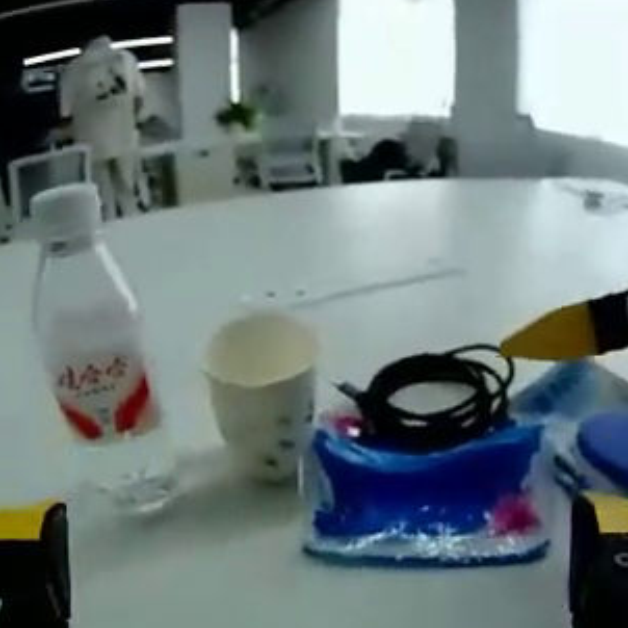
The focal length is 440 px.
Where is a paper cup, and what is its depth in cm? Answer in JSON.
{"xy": [263, 396], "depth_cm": 20.8}
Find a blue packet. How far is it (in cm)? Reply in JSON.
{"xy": [423, 495], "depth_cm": 22.1}
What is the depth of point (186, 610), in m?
0.17
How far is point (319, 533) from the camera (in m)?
0.21
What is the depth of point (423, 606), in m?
0.17
